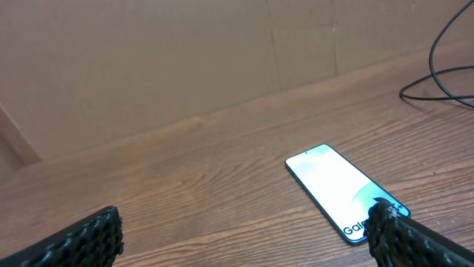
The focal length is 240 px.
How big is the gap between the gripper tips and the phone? 243 mm
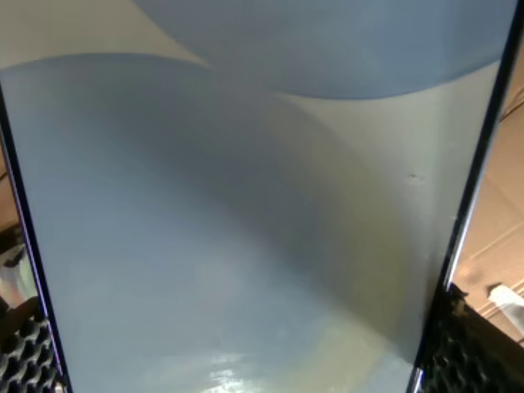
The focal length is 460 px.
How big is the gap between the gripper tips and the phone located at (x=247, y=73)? 54 mm
